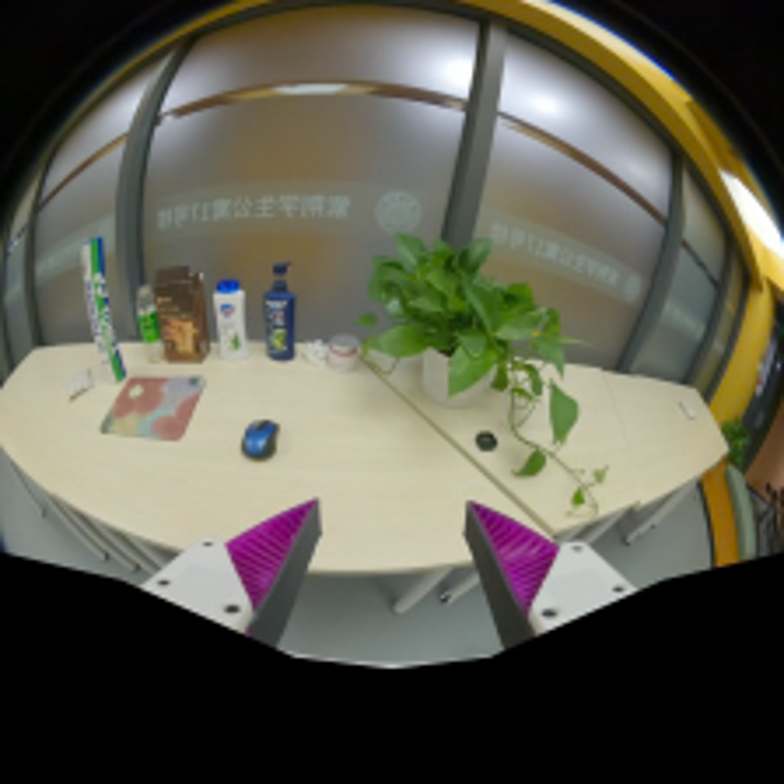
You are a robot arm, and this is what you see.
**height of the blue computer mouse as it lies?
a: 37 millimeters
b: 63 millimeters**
a

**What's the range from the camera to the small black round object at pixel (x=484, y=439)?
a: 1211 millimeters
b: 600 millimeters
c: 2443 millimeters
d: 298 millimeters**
b

